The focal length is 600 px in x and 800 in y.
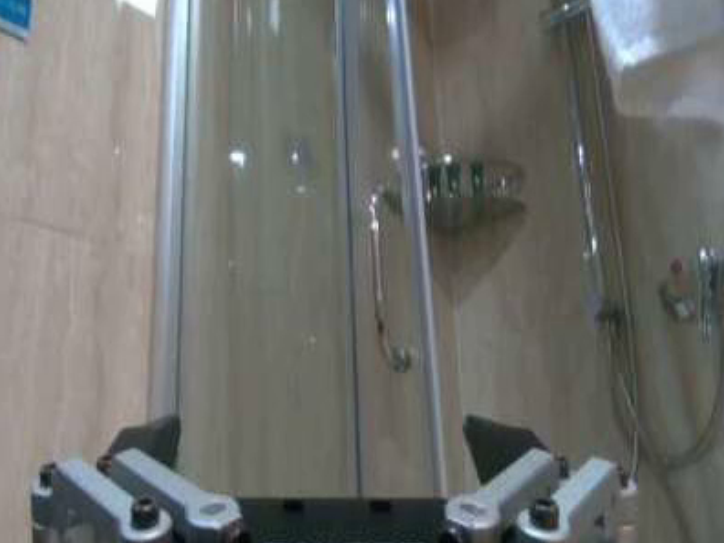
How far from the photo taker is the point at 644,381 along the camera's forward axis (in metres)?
1.312

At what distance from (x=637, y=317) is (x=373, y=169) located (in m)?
0.862

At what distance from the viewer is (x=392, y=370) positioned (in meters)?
0.655

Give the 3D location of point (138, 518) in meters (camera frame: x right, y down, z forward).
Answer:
(-0.048, 0.039, 0.124)

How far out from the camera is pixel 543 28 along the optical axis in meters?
1.582

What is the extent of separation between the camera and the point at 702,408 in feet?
4.052

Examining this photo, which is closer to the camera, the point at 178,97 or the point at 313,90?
the point at 313,90

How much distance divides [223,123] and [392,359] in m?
0.448

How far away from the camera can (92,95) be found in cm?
90.8

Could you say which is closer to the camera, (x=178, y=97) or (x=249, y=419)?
(x=249, y=419)

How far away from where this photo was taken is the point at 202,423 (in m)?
0.835

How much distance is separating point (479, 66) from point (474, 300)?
0.497 metres

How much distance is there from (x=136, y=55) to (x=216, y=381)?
468 millimetres

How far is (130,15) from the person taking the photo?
992 millimetres

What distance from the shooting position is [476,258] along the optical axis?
5.379 feet

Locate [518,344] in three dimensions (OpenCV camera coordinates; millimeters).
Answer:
(379, 132, 1526)

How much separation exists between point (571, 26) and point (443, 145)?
0.411 metres

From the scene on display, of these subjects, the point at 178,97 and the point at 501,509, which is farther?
the point at 178,97

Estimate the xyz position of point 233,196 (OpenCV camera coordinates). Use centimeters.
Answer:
(-19.5, -8.6, 87.8)

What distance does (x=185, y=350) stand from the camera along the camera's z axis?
89.1 cm

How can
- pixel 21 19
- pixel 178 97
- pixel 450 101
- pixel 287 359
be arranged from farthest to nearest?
1. pixel 450 101
2. pixel 178 97
3. pixel 21 19
4. pixel 287 359

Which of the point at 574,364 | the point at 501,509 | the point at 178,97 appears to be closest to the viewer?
the point at 501,509

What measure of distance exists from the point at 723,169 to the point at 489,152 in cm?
54.4
